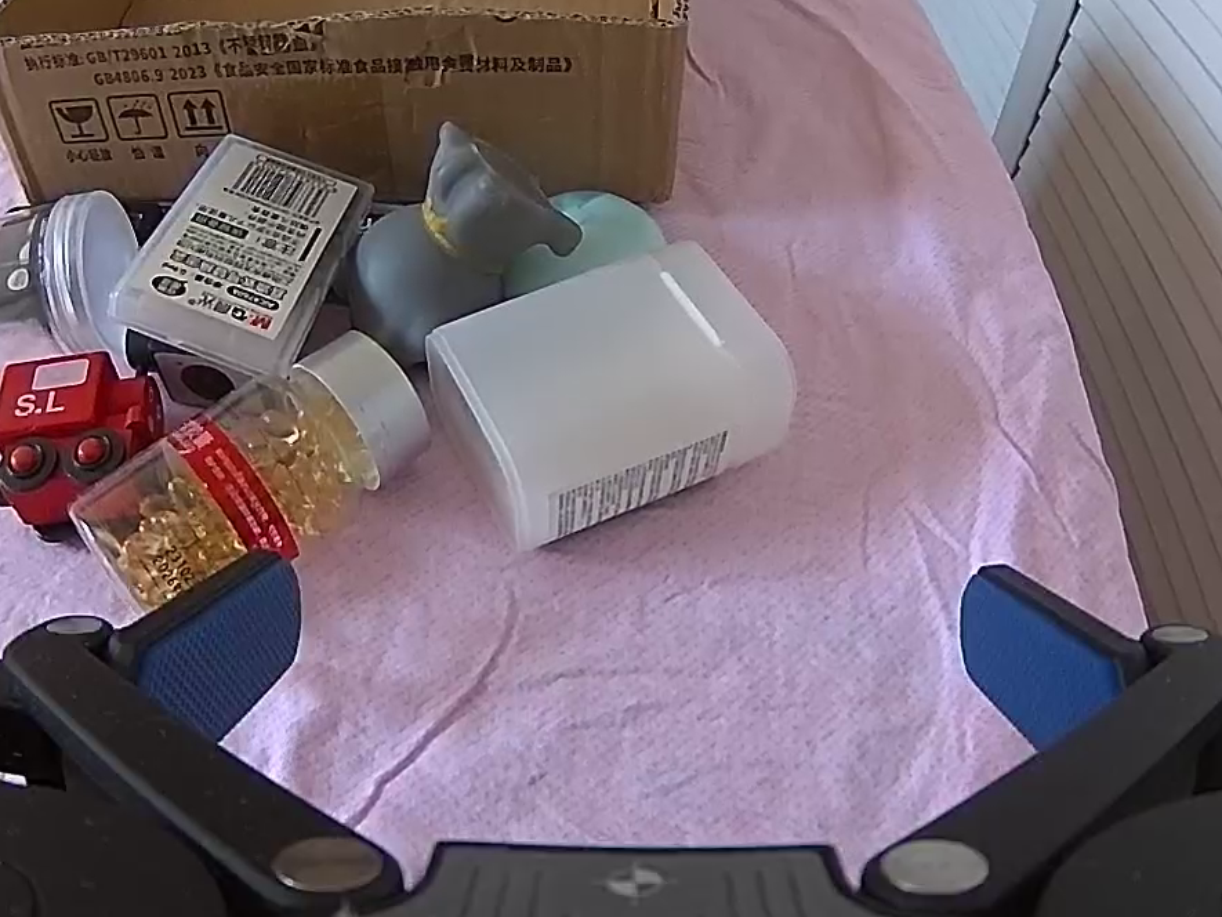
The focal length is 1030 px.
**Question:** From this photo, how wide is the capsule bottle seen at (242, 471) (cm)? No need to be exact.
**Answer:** Roughly 4 cm.

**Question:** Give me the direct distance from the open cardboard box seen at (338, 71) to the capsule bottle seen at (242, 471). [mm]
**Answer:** Roughly 143 mm.

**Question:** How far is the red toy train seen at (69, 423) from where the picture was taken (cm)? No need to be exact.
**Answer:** Roughly 25 cm.

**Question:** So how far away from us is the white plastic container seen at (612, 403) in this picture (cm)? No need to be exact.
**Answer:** Roughly 26 cm.

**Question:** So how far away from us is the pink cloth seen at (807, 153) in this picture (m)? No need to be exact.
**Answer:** Roughly 0.40 m.

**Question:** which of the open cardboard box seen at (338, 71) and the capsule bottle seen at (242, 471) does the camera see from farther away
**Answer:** The open cardboard box.

